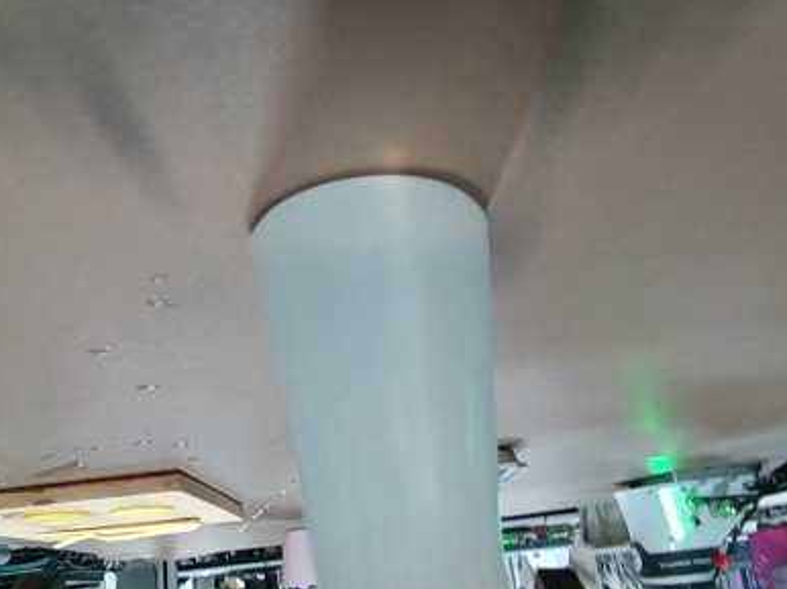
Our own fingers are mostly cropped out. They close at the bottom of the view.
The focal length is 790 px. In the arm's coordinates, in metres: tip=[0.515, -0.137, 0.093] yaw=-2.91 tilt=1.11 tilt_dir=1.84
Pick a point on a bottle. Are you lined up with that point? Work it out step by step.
Bottle: pixel (392, 494)
Where the gripper would land if it went straight down: (275, 161)
Error right in the image: about 0.022 m
Error up in the image: about -0.021 m
Image right, in the arm's axes = (cos(yaw), sin(yaw)) = (cos(-2.91), sin(-2.91)) = (-0.973, -0.230)
Image up, in the arm's axes = (-sin(yaw), cos(yaw)) = (0.230, -0.973)
Move = error right * image right + error up * image up = 0.022 * (-0.973, -0.230) + (-0.021) * (0.230, -0.973) = (-0.026, 0.015) m
Target = tip + move = (0.515, -0.137) + (-0.026, 0.015) = (0.489, -0.122) m
Length of the move = sqrt((-0.026)^2 + 0.015^2) = 0.030 m
Lined up (within 0.02 m)? 0.030 >= 0.02, so no
